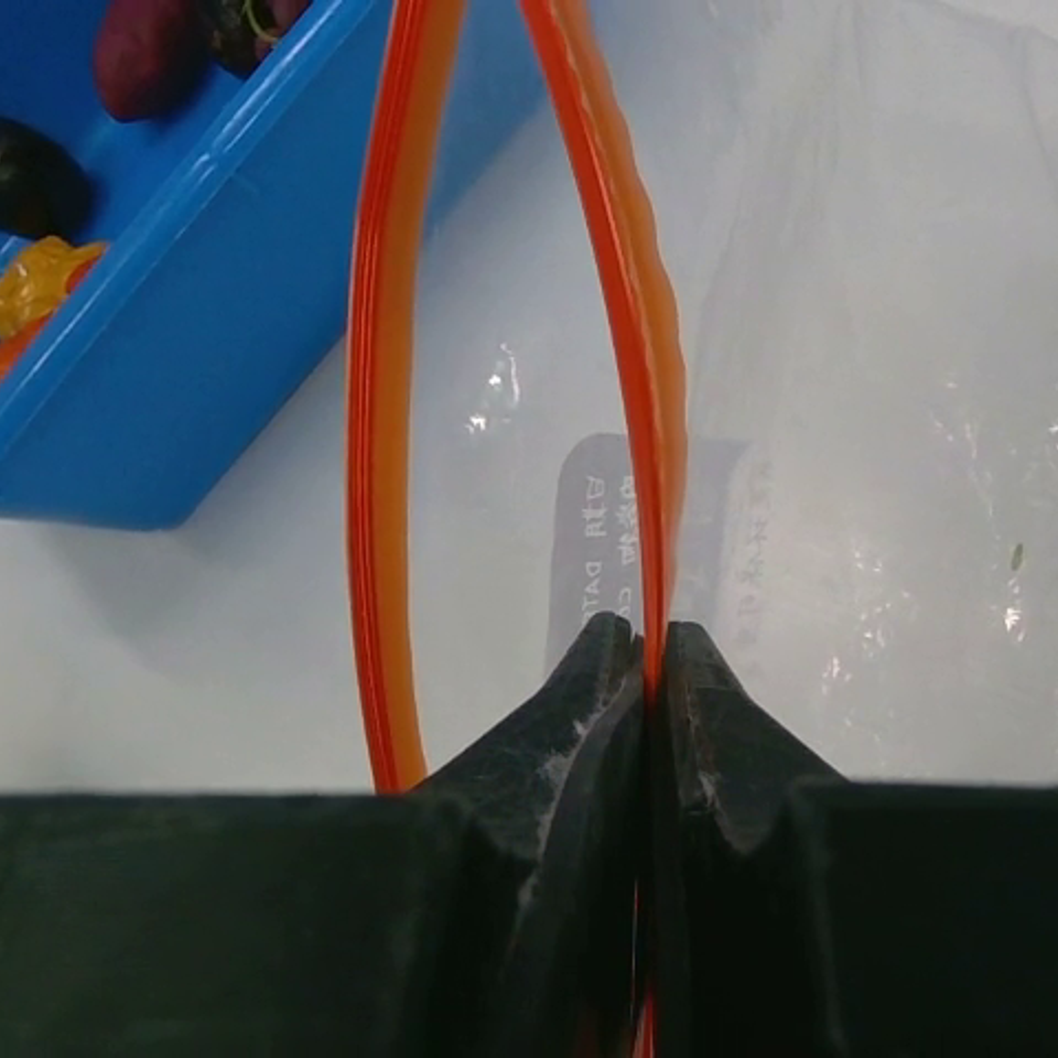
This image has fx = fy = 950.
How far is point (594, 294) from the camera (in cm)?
39.9
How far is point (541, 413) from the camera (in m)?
0.397
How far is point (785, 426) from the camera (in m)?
0.358
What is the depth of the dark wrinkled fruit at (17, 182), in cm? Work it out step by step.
True span ≈ 5.7 cm
Endpoints: (2, 230), (35, 130)
Apparent span = √((35 − 2)² + (230 − 130)²) = 105 px
Distance = focal length × true span / apparent span = 950 × 5.7 / 105 = 51.6 cm
